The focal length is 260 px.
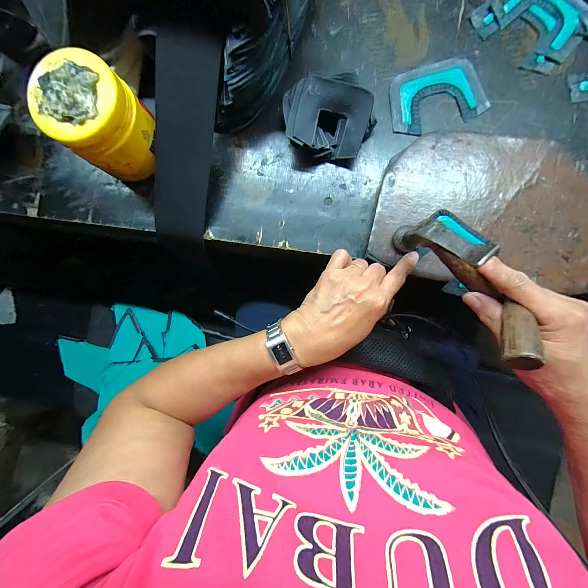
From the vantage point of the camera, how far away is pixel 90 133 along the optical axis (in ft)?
0.830

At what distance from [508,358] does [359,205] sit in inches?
8.69

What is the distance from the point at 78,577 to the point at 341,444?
164mm

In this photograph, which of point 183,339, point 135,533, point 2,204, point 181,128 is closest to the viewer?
point 135,533

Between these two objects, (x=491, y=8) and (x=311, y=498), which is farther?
(x=491, y=8)

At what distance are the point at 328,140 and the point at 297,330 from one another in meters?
0.235

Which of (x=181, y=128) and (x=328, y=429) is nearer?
(x=328, y=429)

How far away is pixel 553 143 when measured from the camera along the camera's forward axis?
0.948 feet

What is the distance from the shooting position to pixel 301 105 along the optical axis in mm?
295

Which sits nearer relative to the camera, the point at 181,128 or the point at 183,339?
the point at 181,128

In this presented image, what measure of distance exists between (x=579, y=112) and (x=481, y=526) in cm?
44.5

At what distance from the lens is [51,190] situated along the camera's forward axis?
0.360 metres

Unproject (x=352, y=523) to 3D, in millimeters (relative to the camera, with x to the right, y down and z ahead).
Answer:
(35, 138, 156)

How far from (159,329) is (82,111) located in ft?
1.291

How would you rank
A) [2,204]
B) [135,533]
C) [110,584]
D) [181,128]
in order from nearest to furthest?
[110,584] → [135,533] → [181,128] → [2,204]

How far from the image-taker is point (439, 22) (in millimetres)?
323

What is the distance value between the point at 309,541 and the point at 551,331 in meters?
0.232

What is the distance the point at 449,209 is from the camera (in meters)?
0.298

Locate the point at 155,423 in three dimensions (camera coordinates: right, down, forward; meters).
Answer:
(-0.133, 0.123, 0.249)

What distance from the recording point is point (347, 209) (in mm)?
327

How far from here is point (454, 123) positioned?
320 mm

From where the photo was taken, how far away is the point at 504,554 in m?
0.141

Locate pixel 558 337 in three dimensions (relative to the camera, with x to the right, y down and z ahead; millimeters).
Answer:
(207, 34, 204)
